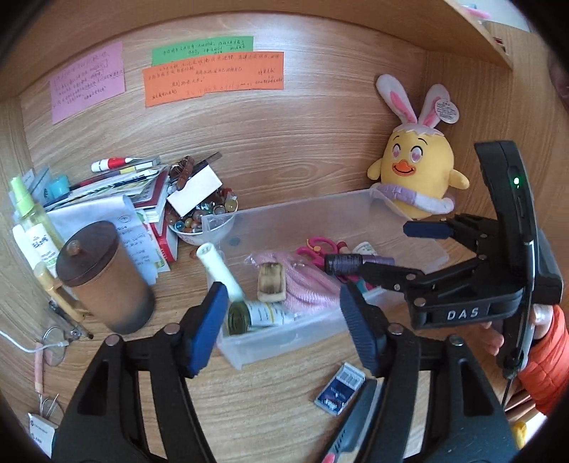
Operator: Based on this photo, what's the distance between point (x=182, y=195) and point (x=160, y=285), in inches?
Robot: The segment joining point (x=182, y=195) and point (x=160, y=285) has a length of 5.1 in.
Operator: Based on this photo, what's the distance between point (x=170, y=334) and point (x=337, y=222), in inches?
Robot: The segment joining point (x=170, y=334) and point (x=337, y=222) has a length of 11.6 in.
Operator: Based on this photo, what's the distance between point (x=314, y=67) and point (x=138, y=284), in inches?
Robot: The segment joining point (x=314, y=67) and point (x=138, y=284) has a length of 15.5 in.
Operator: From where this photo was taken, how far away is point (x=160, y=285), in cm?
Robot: Looking through the camera, point (x=160, y=285) is about 26.4 cm away.
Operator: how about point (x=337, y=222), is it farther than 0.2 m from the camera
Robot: yes
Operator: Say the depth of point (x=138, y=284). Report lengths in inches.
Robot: Along the camera's viewing axis, point (x=138, y=284) is 8.0 in out.
